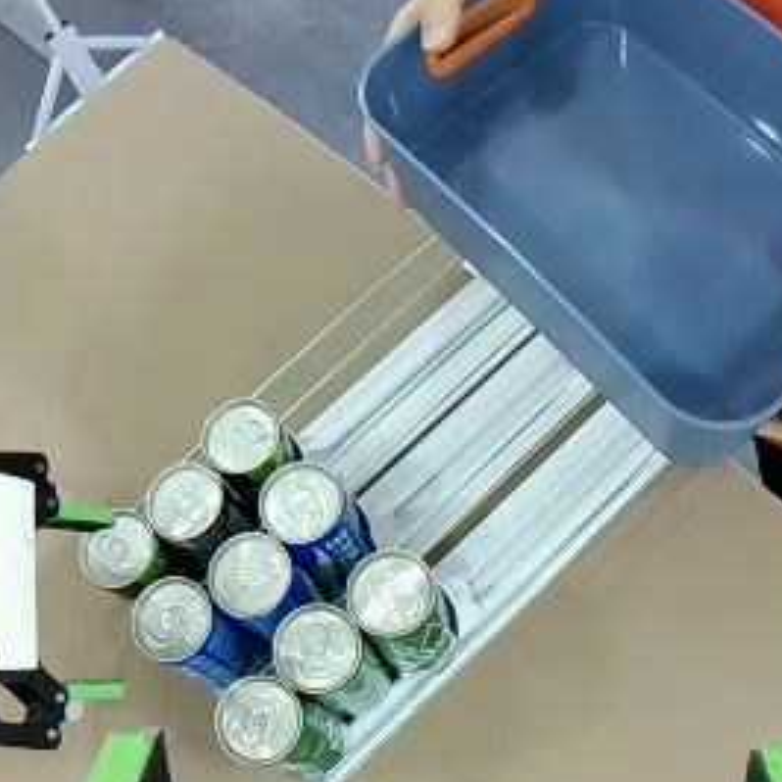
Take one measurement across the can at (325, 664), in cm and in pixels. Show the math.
Physical size ≈ 4.9 cm
Opposite edges: (294, 687), (363, 638)
Size in the image = √((363 − 294)² + (687 − 638)²) = 85 px
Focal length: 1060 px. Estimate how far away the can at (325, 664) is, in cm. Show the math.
Depth = focal length × physical size ÷ size in the image = 1060 × 4.9 ÷ 85 = 61.1 cm
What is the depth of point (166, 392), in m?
0.827
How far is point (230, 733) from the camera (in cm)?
58.1
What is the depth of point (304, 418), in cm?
80.0
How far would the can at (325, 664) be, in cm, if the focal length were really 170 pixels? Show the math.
Depth = focal length × physical size ÷ size in the image = 170 × 4.9 ÷ 85 = 9.8 cm
